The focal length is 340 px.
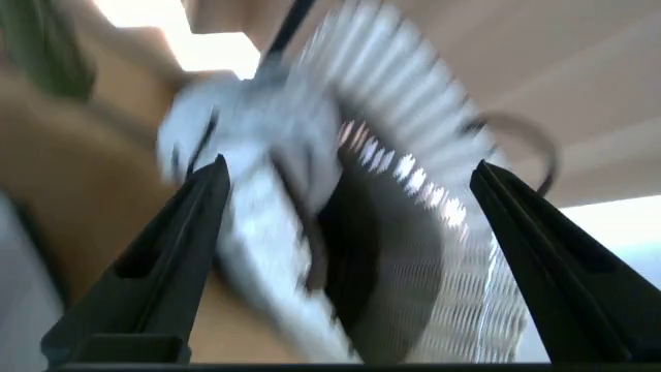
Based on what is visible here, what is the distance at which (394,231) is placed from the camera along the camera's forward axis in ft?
2.191

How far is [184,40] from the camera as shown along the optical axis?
69.8 cm

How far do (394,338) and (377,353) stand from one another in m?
0.038

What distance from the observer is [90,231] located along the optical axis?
22.26 inches

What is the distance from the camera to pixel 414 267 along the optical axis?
60.7 centimetres

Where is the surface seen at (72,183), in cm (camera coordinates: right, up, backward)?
(-44.0, 0.4, -56.5)

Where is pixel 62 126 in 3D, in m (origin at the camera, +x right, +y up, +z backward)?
(-0.466, 0.104, -0.574)

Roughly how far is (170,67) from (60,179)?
11.62 inches

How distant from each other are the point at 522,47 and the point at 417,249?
17.10 inches

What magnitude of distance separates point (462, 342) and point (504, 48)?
54.0 cm

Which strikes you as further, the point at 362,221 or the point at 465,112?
the point at 362,221

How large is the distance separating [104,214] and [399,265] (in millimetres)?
543

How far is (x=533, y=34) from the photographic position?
59.8 centimetres

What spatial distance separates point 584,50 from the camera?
60.2cm

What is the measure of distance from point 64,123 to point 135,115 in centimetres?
11.4

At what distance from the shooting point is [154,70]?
2.192 ft

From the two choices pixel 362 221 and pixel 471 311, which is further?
pixel 362 221

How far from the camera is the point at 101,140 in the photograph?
0.596 m

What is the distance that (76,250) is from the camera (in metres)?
0.550

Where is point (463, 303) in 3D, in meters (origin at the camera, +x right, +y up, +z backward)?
(0.205, -0.179, -0.505)
